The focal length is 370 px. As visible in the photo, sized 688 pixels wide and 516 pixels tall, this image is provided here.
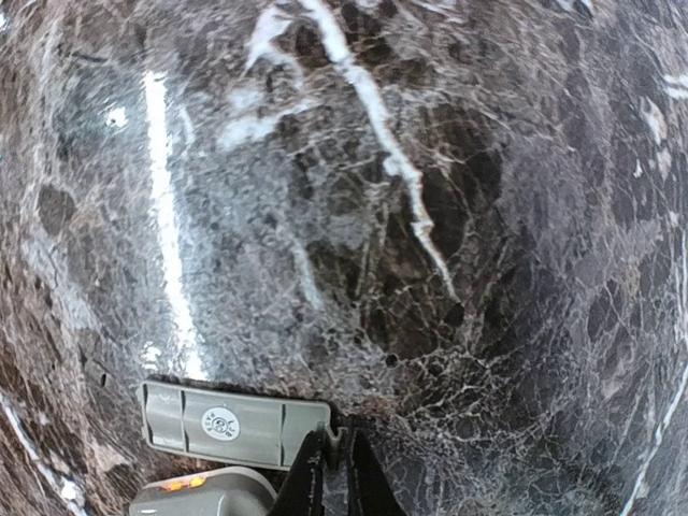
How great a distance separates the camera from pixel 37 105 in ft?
0.287

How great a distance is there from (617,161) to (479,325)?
0.228 feet

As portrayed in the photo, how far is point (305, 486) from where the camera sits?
0.217 ft

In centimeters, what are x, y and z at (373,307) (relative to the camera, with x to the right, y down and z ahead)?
(1.0, 1.3, 9.3)

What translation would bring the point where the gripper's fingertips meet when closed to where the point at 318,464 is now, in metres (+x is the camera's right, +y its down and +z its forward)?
(-0.004, -0.004, -0.018)

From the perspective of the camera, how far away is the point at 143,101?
0.289 feet

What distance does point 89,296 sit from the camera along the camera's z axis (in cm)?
9.3

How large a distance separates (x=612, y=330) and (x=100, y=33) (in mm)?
190

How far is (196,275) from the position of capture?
0.304 ft

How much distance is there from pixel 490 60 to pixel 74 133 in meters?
0.125

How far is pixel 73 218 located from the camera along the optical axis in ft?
0.299

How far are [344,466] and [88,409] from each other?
85mm

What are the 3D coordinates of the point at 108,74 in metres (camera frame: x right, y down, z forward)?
(-0.068, -0.056, 0.087)

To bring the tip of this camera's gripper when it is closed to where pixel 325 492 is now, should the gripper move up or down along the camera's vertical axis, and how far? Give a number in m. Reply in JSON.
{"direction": "down", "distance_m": 0.021}

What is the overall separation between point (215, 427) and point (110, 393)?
0.120 ft

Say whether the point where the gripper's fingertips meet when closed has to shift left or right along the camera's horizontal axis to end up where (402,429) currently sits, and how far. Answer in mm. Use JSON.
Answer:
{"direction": "right", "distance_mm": 19}

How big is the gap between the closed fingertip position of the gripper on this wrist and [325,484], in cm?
1.8

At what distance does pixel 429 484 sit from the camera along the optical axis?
99mm

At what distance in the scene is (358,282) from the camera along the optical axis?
0.093 meters

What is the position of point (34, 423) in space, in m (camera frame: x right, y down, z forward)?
(-0.113, 0.062, 0.098)

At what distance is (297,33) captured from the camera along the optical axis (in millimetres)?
87

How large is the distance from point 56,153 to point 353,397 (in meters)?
0.116
